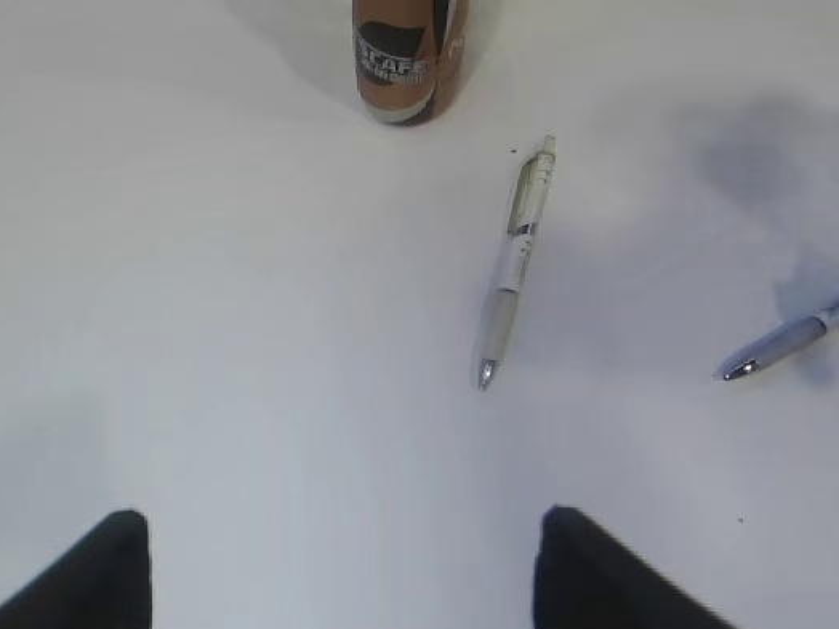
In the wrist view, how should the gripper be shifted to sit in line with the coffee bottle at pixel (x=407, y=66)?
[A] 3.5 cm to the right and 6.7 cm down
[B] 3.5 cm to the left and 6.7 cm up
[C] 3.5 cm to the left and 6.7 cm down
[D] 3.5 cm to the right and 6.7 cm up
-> D
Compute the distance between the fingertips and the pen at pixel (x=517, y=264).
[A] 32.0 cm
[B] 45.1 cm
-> A
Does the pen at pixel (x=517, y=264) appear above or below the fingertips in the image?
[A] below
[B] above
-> B
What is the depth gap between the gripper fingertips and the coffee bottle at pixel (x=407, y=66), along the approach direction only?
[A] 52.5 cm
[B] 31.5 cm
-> B
